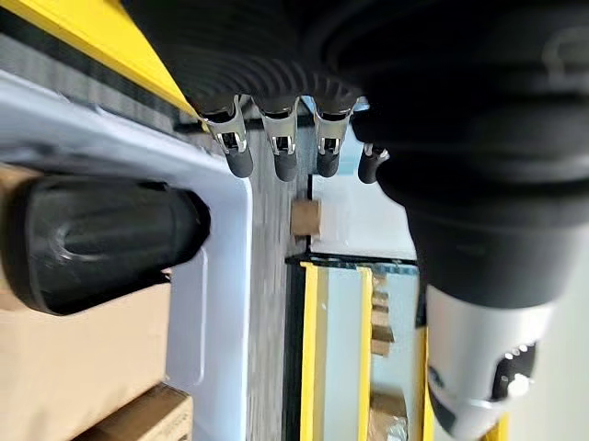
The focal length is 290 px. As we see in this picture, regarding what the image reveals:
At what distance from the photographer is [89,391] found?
0.333 meters

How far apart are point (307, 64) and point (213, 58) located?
0.025 m

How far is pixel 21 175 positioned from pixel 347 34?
0.319 metres

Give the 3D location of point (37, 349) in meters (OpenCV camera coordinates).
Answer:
(-0.258, 0.110, 0.281)

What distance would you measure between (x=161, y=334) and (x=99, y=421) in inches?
4.53

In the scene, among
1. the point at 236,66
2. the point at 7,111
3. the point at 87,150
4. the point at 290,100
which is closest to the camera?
the point at 236,66

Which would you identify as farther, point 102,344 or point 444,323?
point 102,344

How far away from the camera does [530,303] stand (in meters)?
0.061

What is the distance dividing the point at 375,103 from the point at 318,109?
0.074 meters

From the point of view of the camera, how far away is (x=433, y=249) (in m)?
0.067

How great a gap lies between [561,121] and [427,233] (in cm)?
3.0

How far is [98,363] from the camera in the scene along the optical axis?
33.9 centimetres

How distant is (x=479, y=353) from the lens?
6.5 centimetres

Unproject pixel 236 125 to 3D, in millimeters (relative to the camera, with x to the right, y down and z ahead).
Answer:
(-30, -52, 134)

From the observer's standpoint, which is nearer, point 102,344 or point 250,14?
point 250,14

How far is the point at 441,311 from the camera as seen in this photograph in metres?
0.070

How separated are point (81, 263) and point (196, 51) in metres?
0.307

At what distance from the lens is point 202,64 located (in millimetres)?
78

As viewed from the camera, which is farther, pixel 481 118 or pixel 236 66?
pixel 236 66

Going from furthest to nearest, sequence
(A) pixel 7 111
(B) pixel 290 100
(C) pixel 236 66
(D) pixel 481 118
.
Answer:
(A) pixel 7 111 > (B) pixel 290 100 > (C) pixel 236 66 > (D) pixel 481 118

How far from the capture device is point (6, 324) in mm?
256

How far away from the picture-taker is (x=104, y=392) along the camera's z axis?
350mm

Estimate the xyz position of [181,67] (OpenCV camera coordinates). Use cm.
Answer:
(-3.3, -4.7, 8.1)
